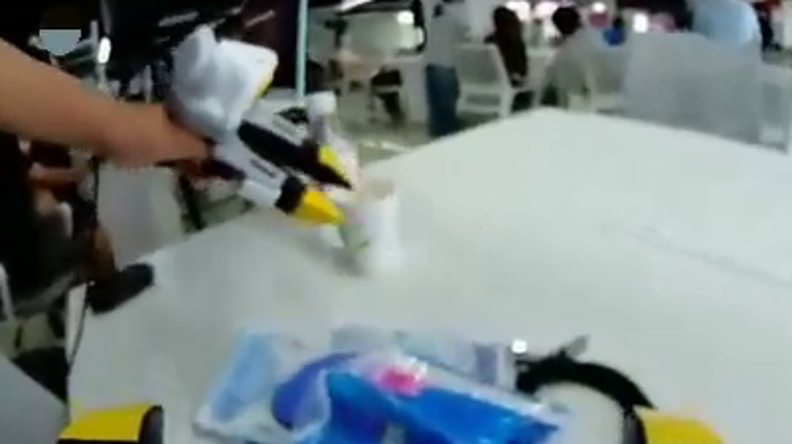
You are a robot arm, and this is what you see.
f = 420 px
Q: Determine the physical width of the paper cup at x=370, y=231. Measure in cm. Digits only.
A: 5.7
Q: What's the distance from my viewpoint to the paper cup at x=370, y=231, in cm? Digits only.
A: 40.3
